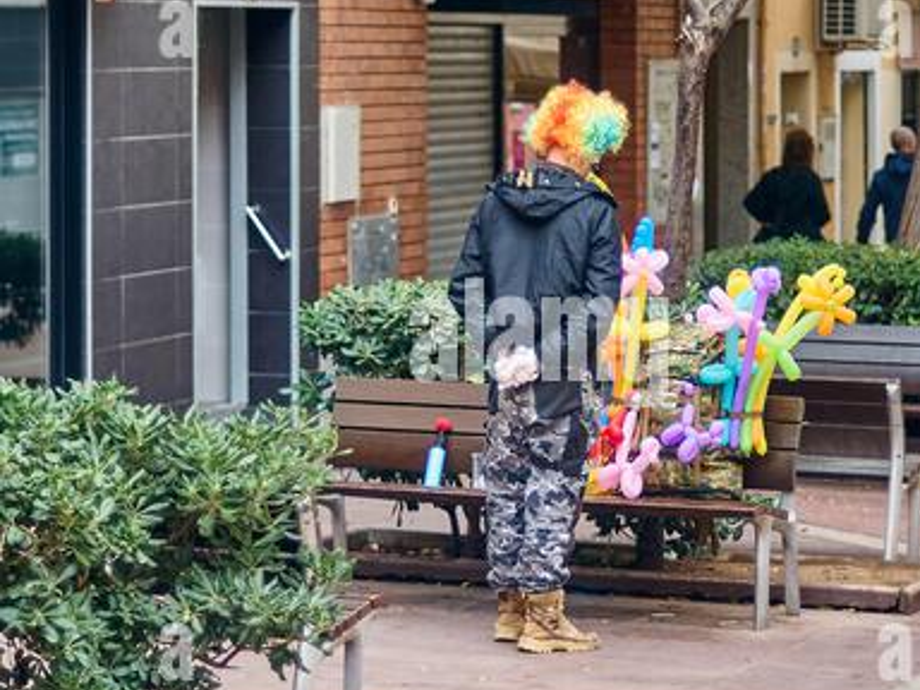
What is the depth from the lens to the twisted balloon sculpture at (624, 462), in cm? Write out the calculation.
Edge pixels: (638, 411), (597, 488)
Real size across the line of sight ≈ 31.7 cm
Size in pixels = √((638 − 597)² + (488 − 411)²) = 87 px
Focal length ≈ 2890 px
Depth = focal length × real size / size in pixels = 2890 × 31.7 / 87 = 1053.0 cm
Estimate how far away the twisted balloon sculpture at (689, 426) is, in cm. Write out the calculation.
Edge pixels: (696, 385), (666, 453)
Real size across the line of sight ≈ 26.9 cm
Size in pixels = √((696 − 666)² + (453 − 385)²) = 74 px
Depth = focal length × real size / size in pixels = 2890 × 26.9 / 74 = 1050.6 cm
